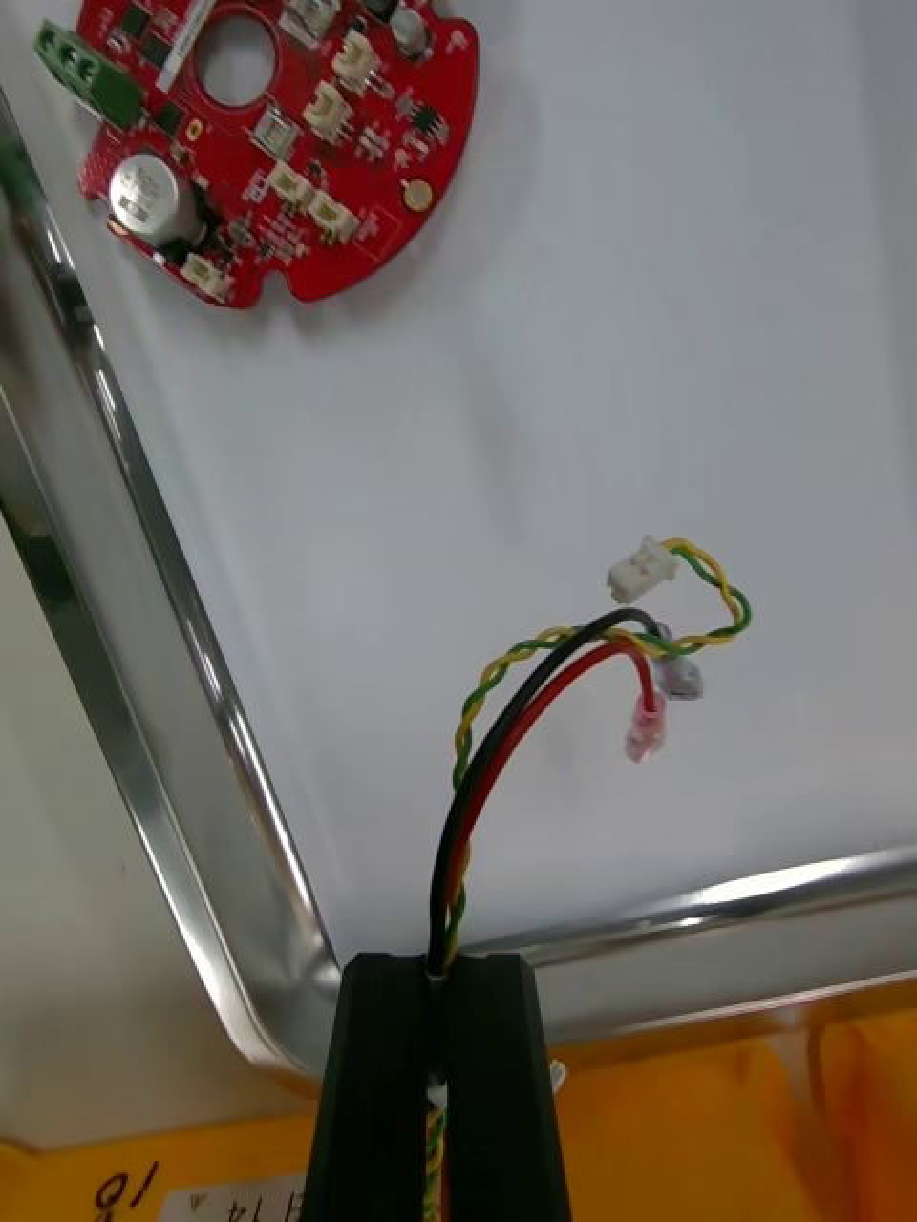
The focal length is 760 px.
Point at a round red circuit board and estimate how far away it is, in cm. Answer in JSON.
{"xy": [285, 132], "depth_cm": 16.2}
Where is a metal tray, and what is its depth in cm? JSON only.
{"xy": [170, 631], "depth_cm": 19.6}
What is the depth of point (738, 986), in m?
0.205
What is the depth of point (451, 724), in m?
0.210
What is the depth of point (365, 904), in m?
0.227
